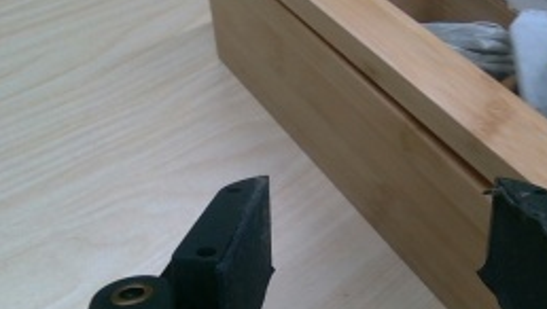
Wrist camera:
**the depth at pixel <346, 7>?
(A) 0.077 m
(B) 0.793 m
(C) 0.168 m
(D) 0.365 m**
C

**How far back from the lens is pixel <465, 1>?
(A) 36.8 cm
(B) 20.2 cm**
B

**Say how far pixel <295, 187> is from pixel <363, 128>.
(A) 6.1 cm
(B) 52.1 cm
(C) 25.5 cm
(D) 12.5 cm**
A

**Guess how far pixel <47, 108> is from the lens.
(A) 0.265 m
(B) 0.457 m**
A

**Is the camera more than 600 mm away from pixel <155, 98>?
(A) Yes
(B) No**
B

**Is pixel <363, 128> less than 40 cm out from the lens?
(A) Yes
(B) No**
A

